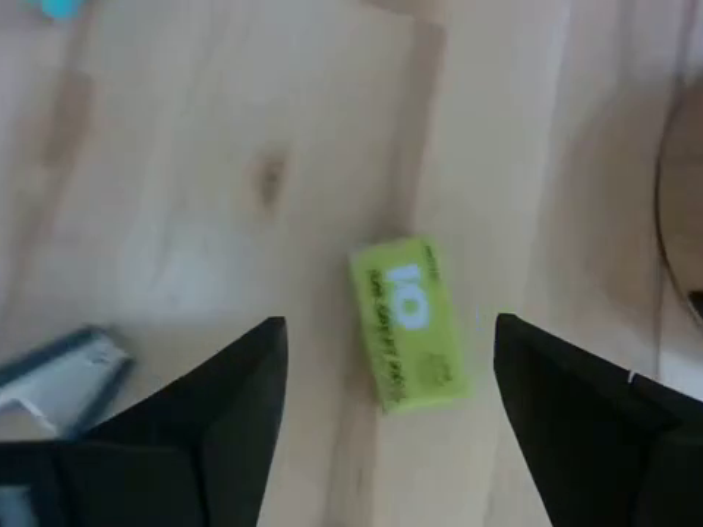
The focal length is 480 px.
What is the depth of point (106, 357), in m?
0.13
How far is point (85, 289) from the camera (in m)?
0.14
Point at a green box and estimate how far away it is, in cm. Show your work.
Pixel: (407, 343)
Edges: (391, 240), (424, 405)
Apparent size = sqrt((424 - 391)^2 + (405 - 240)^2) = 168 px
Physical size: about 5.0 cm
Depth = focal length * physical size / apparent size = 480 * 5.0 / 168 = 14.3 cm
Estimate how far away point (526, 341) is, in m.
0.09
